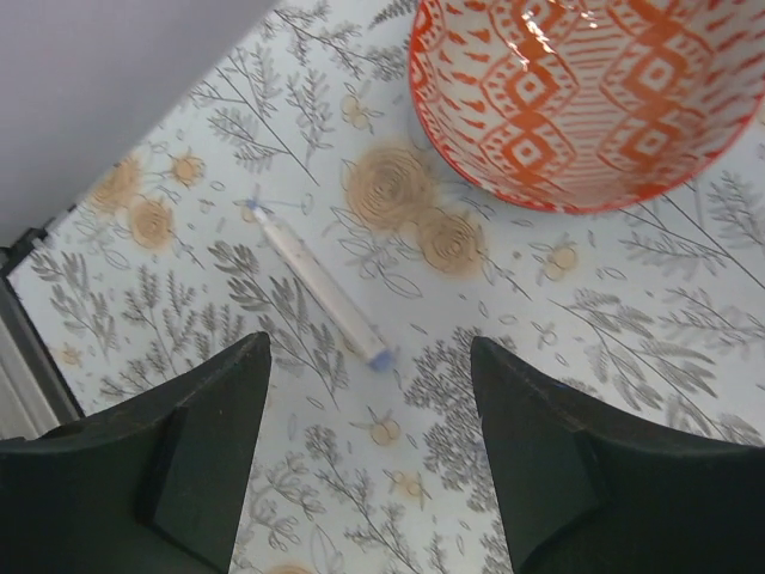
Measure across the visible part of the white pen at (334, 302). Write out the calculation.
Real span: about 10.9 cm
Opposite edges: (256, 204), (387, 368)
Apparent span = sqrt((387 - 256)^2 + (368 - 204)^2) = 210 px
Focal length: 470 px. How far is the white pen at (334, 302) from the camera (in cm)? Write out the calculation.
Distance = focal length * real span / apparent span = 470 * 10.9 / 210 = 24.4 cm
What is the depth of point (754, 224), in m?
0.191
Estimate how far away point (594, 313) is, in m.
0.207
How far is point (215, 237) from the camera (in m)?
0.258
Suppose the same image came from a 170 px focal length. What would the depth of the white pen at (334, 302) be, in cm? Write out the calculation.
Distance = focal length * real span / apparent span = 170 * 10.9 / 210 = 8.8 cm
